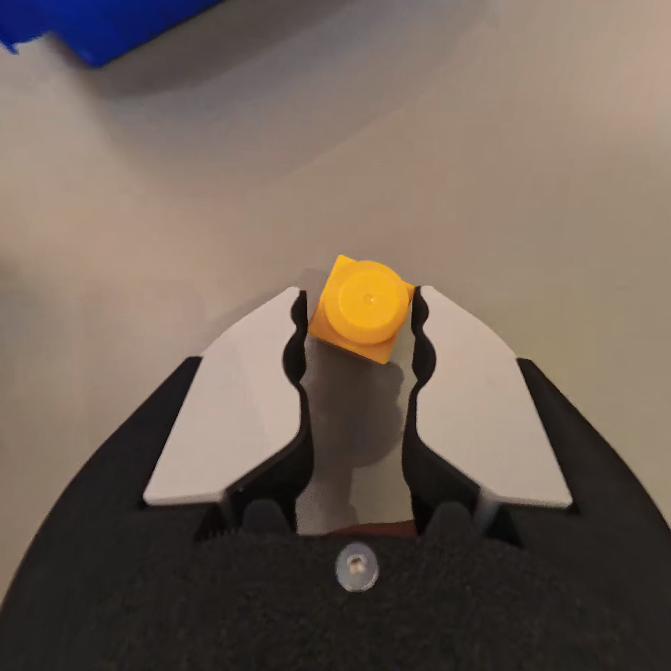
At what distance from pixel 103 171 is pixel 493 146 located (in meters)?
0.188

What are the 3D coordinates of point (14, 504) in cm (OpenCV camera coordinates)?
(-13.6, 7.1, 16.9)

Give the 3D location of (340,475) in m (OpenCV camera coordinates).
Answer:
(0.003, 0.062, 0.167)

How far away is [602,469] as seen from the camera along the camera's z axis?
6.4 centimetres

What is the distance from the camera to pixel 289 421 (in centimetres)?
7.7

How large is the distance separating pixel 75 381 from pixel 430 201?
0.183 m

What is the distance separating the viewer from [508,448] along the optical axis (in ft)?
0.225

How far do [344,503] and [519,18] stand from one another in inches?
10.12

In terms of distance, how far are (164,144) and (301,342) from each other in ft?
0.448

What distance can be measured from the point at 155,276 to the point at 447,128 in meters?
0.158

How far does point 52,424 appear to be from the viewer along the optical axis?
170 mm

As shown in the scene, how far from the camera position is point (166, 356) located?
0.170 metres

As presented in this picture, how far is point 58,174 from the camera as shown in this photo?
173mm

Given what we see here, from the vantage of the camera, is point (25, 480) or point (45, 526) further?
point (25, 480)

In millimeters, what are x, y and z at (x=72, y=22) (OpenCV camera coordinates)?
(-106, -128, 148)

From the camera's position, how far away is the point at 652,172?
168 mm

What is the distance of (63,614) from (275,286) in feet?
0.436

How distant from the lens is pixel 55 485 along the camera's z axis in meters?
0.169

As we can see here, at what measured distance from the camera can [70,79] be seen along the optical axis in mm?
174
